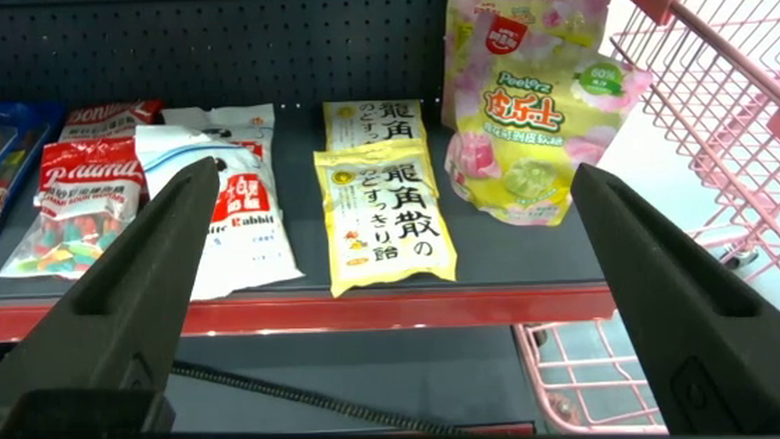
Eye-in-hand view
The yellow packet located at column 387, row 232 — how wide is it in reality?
Somewhere near 11.4 centimetres.
